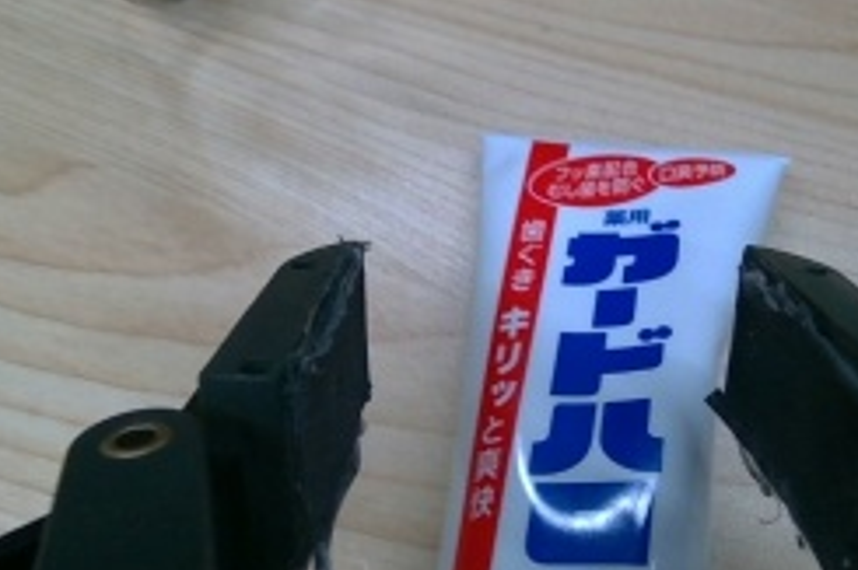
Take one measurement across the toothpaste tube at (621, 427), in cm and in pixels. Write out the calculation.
Physical size ~ 3.9 cm
Opposite edges: (462, 409), (709, 438)
Size in pixels = sqrt((709 - 462)**2 + (438 - 409)**2) = 249 px
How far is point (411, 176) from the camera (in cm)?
16.8
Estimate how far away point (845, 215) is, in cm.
16.2
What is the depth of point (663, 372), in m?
0.119
